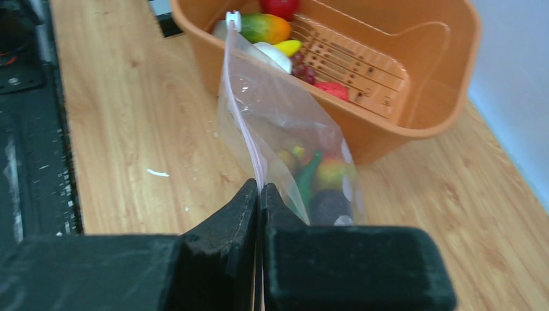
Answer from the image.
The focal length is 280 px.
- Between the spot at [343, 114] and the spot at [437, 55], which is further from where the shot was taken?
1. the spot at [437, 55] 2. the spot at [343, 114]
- 1
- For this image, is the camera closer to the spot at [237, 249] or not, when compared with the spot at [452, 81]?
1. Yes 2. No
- 1
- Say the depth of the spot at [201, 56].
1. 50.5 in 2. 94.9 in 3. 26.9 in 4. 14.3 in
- 4
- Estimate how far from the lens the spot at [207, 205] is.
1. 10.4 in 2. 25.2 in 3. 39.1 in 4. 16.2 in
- 4
